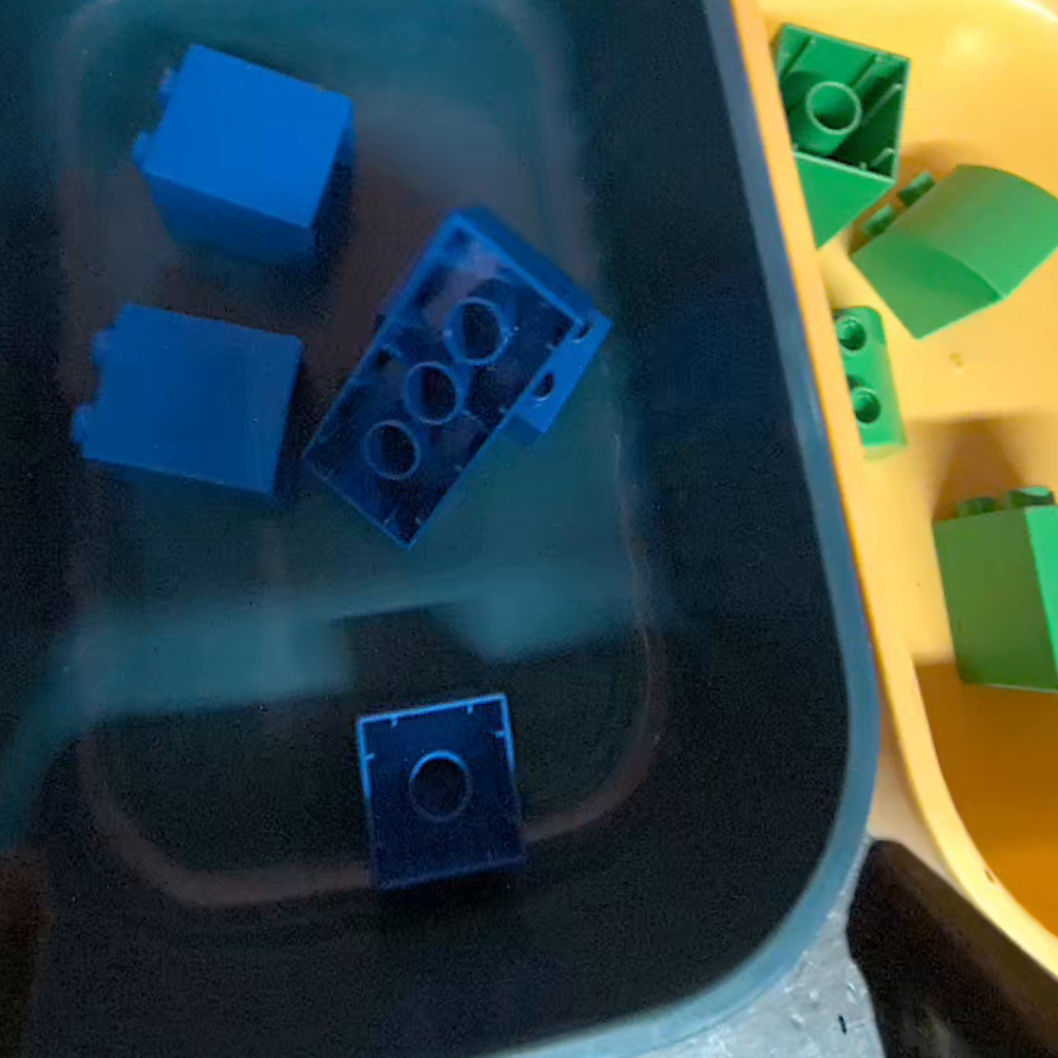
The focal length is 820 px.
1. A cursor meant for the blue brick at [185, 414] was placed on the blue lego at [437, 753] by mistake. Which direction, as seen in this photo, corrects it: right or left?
Left.
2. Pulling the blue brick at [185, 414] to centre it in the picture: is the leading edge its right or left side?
Right.
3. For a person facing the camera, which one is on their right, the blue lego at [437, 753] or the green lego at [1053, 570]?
The blue lego.
